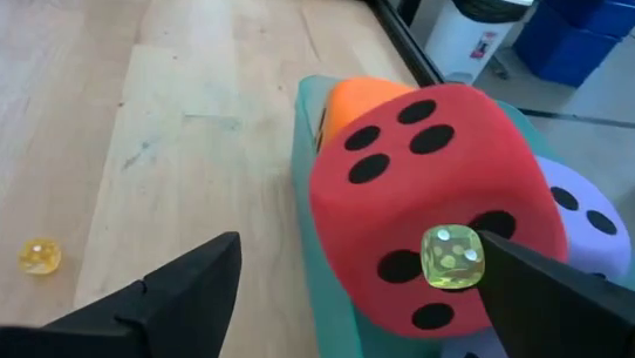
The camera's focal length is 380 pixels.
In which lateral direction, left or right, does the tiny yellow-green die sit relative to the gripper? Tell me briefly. Right for the tiny yellow-green die.
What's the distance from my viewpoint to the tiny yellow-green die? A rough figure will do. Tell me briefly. Around 10 cm.
